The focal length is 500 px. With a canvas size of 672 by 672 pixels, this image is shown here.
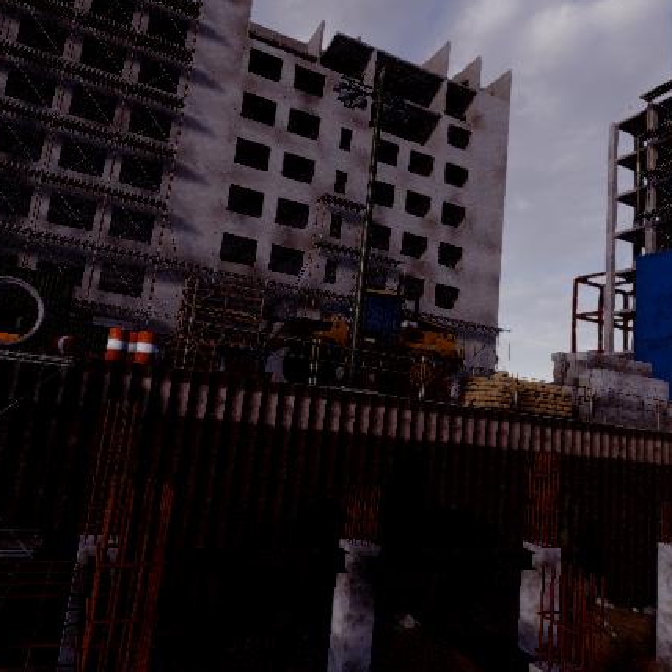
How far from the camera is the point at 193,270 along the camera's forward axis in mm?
36768

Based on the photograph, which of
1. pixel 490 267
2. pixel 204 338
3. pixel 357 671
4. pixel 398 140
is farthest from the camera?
pixel 490 267

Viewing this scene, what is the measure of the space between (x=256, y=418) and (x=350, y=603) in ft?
18.2

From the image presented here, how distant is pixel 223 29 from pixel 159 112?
941 centimetres

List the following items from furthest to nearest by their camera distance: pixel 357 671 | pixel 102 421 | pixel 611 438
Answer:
pixel 611 438, pixel 102 421, pixel 357 671

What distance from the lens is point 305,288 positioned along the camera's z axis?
1536 inches

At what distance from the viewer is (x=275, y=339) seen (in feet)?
63.3

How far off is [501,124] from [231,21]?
1119 inches

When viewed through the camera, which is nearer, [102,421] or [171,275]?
[102,421]

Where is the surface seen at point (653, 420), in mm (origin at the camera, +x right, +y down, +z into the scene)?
(13426, 3504, 22243)

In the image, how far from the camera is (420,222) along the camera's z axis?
46.4m

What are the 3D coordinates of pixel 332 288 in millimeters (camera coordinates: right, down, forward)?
(-435, -4105, 41966)

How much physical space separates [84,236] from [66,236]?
2.07m

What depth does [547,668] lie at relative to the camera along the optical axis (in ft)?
19.9

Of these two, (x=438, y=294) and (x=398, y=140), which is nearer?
(x=398, y=140)

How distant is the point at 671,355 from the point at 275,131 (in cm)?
3751

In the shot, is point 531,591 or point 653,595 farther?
point 653,595

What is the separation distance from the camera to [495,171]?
51.0 meters

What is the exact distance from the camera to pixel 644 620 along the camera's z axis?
1642cm

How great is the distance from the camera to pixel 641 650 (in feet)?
50.5

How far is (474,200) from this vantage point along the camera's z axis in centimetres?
4950

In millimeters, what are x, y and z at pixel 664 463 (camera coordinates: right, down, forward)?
(13271, 5130, 21329)

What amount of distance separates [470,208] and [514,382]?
33142mm
